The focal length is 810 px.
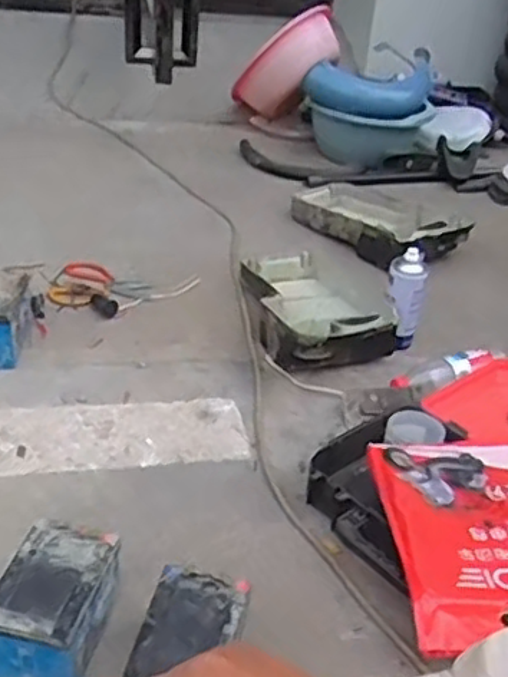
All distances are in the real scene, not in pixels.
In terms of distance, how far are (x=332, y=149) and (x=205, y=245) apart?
32.98 inches

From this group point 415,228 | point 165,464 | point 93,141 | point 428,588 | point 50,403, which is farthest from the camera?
point 93,141

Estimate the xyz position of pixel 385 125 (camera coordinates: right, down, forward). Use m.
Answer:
(0.376, -0.598, 2.361)

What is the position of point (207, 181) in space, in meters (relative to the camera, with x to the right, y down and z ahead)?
(-0.114, -0.382, 2.056)

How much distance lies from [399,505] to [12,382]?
2.180 ft

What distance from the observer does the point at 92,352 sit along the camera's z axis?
1406 mm

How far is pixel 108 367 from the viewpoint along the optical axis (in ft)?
4.507

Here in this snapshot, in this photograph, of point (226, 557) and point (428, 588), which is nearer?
point (428, 588)

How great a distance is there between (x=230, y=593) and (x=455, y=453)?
432 mm

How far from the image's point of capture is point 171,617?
2.676 ft

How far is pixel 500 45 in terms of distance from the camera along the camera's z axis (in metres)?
2.611

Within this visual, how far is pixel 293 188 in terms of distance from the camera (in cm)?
207.1

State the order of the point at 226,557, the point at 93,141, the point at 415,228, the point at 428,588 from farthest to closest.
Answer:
the point at 93,141 → the point at 415,228 → the point at 226,557 → the point at 428,588

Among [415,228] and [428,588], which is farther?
[415,228]

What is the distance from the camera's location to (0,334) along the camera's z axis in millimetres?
1310

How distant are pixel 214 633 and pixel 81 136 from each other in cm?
174.8

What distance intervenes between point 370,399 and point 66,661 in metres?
0.663

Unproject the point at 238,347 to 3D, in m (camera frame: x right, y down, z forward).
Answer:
(-0.026, 0.021, 1.437)

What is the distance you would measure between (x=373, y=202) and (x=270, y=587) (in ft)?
3.912

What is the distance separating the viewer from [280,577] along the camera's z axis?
999 millimetres

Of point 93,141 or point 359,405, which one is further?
point 93,141

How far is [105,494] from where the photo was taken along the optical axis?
108.1 cm

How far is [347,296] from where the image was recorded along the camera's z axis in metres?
1.614
